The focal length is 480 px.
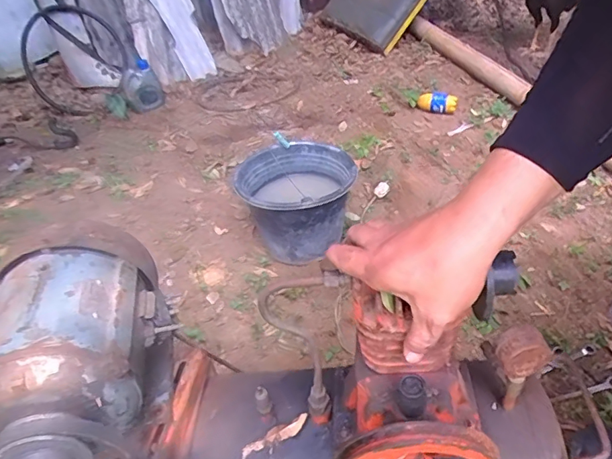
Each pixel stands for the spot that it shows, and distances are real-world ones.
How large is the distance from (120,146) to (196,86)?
49.7 centimetres

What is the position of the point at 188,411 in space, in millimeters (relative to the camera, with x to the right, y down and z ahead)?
(-134, 210, 565)

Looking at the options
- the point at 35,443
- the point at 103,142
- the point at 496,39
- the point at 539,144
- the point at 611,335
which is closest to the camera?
the point at 539,144

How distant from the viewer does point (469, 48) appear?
185.9 cm

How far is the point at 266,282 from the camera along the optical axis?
44.89 inches

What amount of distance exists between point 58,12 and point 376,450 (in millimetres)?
1752

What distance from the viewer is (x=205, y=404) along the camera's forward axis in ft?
2.02

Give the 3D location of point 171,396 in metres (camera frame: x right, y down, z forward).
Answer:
(-0.152, 0.189, 0.557)

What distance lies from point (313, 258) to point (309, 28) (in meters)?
1.44

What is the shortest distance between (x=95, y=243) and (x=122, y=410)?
0.18 meters

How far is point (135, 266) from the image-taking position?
1.834 ft

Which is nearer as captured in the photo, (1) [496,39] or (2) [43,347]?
(2) [43,347]

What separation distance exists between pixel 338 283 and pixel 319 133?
1254mm

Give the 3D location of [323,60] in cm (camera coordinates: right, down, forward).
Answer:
(7.4, -70.8, 203.4)

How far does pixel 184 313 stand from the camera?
1091 millimetres

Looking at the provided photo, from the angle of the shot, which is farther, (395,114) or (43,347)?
(395,114)

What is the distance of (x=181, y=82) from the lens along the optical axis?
1.96 metres

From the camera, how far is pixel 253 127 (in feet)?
5.54

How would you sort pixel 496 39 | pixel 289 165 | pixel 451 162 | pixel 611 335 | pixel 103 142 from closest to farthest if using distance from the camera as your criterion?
1. pixel 611 335
2. pixel 289 165
3. pixel 451 162
4. pixel 103 142
5. pixel 496 39

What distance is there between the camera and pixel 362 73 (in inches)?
75.44

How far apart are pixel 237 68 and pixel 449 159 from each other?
106.5cm

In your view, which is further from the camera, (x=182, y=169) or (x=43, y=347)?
(x=182, y=169)

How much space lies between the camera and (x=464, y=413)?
1.707ft
